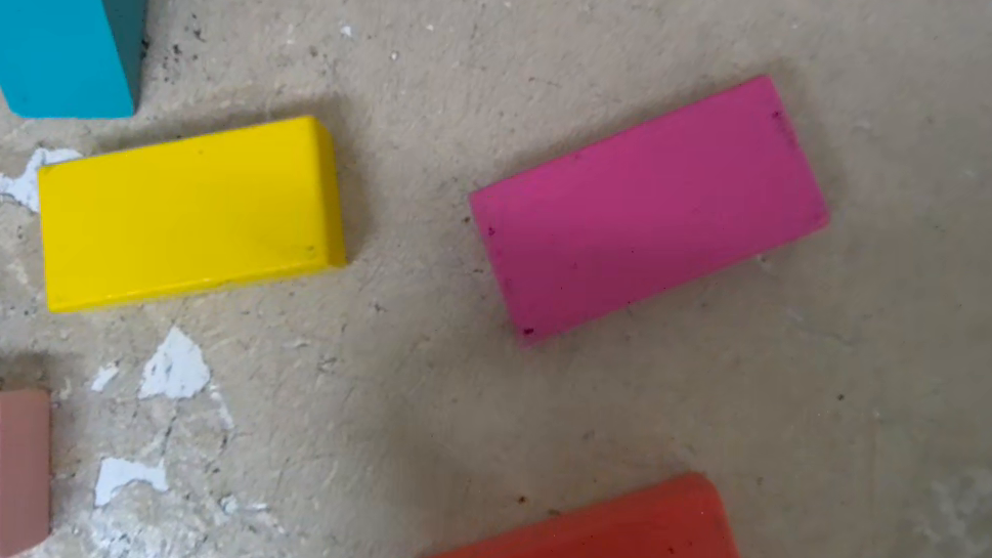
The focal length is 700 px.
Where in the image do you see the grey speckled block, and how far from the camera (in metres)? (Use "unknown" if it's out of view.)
unknown

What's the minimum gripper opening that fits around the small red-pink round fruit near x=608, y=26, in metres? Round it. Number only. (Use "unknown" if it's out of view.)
unknown

How wide do my fingers need to spread to hold the magenta block near x=647, y=207, in metres? Round it. Number only. (Use "unknown" if it's out of view.)
0.03

